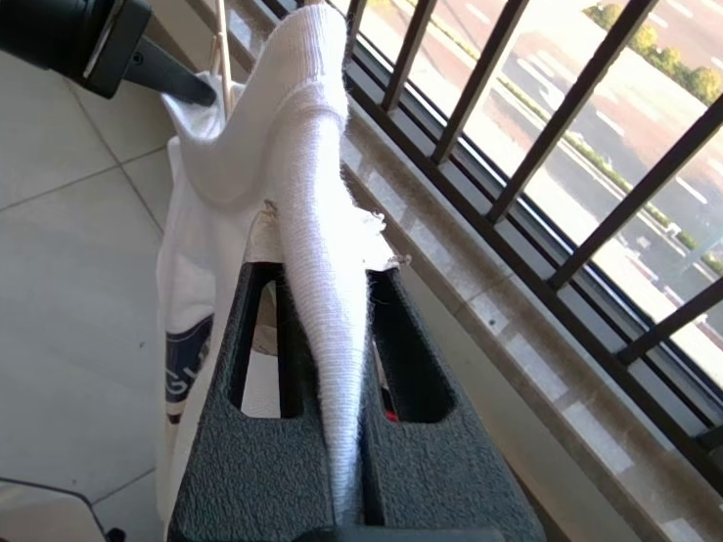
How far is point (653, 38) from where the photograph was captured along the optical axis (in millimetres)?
737

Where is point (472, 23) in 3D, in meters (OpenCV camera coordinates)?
(0.154, -0.353, 0.926)

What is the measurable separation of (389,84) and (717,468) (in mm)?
684

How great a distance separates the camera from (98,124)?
1337mm

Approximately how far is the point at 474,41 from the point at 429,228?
28.2 cm

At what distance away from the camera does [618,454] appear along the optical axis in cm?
88.2

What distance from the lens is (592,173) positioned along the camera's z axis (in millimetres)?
878

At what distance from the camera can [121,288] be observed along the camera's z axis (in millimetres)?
1134

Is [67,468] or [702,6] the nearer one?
[702,6]

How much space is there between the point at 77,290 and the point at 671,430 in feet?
3.11

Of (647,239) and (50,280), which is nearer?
(647,239)

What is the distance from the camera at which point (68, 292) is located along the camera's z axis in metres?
1.10

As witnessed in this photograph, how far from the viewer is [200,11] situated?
125.0 centimetres

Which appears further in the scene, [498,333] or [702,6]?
[498,333]

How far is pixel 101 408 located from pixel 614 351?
776 millimetres

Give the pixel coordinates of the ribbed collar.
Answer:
[317, 187]

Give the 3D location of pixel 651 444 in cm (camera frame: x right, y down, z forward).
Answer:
(37.1, 22.5, 90.0)

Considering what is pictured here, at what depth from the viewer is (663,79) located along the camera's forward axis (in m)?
0.75
